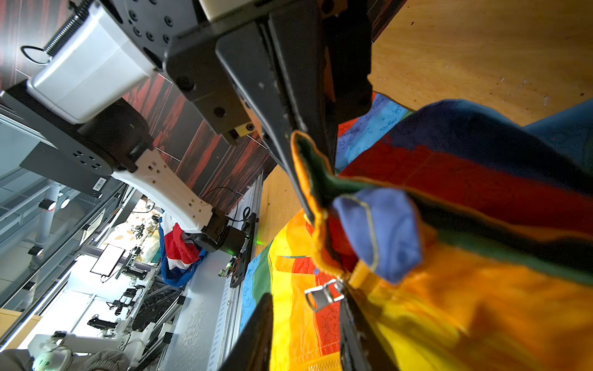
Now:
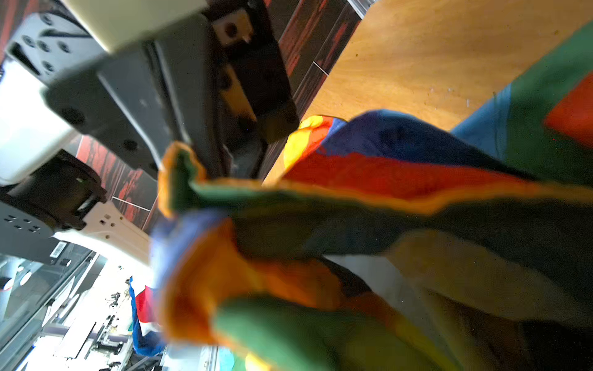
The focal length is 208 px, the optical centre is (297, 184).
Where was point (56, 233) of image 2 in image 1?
[113, 173]
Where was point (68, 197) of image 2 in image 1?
[123, 141]
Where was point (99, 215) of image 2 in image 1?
[148, 161]
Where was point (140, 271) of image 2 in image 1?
[177, 216]
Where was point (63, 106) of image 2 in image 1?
[179, 75]
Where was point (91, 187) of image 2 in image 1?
[141, 133]
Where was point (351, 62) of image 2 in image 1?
[403, 31]
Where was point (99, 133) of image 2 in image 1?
[200, 100]
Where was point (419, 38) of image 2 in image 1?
[497, 13]
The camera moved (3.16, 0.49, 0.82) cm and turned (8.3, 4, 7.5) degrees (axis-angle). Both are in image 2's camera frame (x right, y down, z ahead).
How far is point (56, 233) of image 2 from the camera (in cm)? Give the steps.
Same point in image 1: (113, 173)
Lens distortion: small
Corrected for the turn = (113, 173) rotated by (-8.3, -4, -7.5) degrees = (85, 231)
Parallax in x = 85 - 56 = 29 px
Pixels from centre = 85 - 297 = -212 px
Depth = (focal length × move right - pixels from centre × move ahead) / parallax = (208 × 3.16 - (-212) × 0.82) / 29 = (657.28 - (-173.84)) / 29 = 831.12 / 29 = 28.7 cm
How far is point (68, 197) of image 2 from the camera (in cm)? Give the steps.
Same point in image 1: (123, 141)
Lens distortion: small
Corrected for the turn = (123, 141) rotated by (-8.3, -4, -7.5) degrees = (97, 195)
Parallax in x = 97 - 68 = 29 px
Pixels from centre = 97 - 297 = -200 px
Depth = (focal length × move right - pixels from centre × move ahead) / parallax = (208 × 3.16 - (-200) × 0.82) / 29 = (657.28 - (-164)) / 29 = 821.28 / 29 = 28.3 cm
